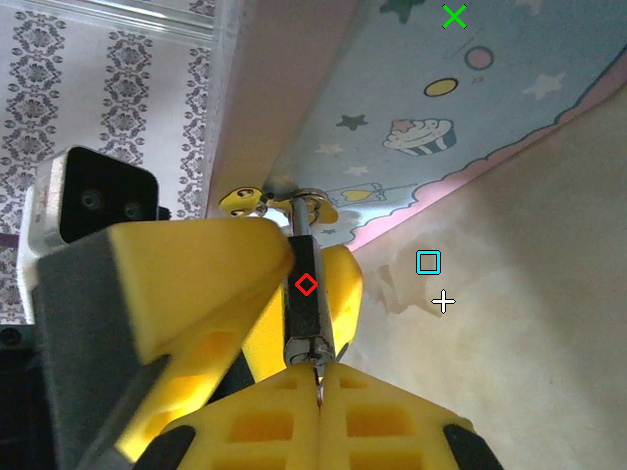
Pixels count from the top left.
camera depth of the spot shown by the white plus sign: 12.6 cm
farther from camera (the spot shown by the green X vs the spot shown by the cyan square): The spot shown by the cyan square
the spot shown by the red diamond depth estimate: 9.8 cm
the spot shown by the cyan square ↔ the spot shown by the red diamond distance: 5.6 cm
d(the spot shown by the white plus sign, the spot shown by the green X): 8.9 cm
